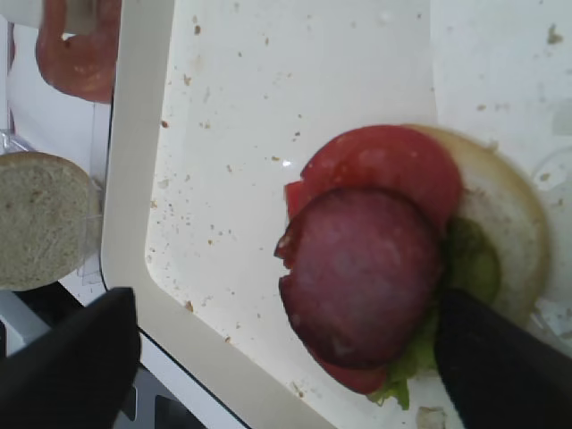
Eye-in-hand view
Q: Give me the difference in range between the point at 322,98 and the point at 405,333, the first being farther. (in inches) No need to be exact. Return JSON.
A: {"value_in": 2}
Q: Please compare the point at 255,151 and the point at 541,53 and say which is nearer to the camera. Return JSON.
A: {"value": "point at 541,53"}
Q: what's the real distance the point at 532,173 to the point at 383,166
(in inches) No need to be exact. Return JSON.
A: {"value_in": 2}
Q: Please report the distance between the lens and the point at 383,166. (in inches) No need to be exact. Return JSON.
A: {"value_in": 5}
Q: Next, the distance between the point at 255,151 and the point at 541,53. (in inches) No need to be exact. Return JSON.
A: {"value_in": 5}
